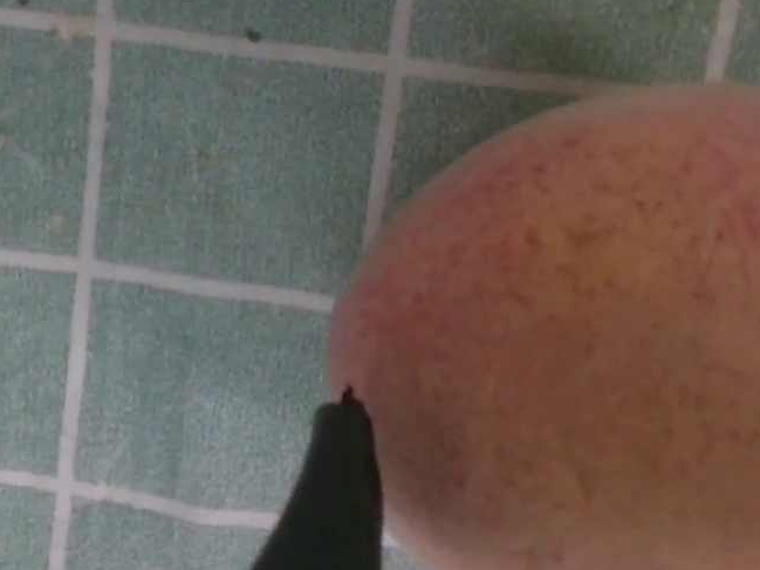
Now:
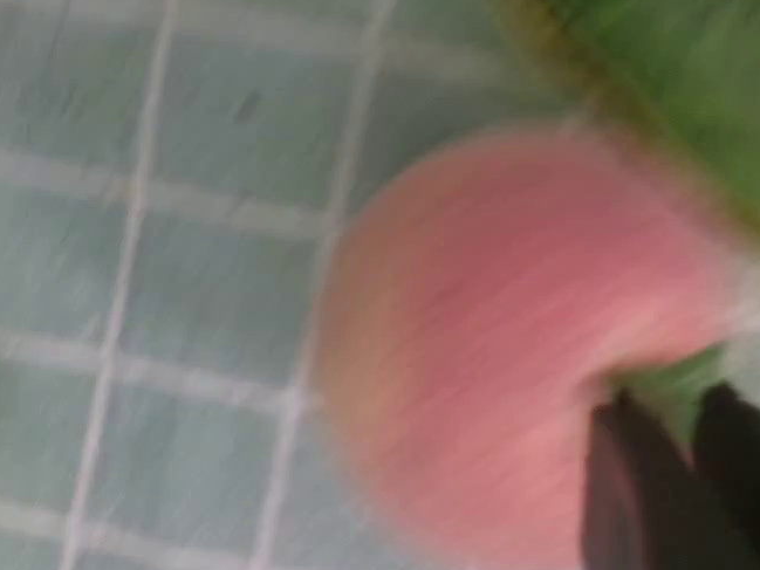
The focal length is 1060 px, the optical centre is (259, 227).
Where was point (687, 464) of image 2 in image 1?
on the gripper
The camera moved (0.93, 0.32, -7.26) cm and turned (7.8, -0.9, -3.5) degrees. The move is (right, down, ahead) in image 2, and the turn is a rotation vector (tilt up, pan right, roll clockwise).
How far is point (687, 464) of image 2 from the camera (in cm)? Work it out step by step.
Same point in image 1: it moves with the camera, so can't triangulate
Estimated depth ≈ 9.6 cm
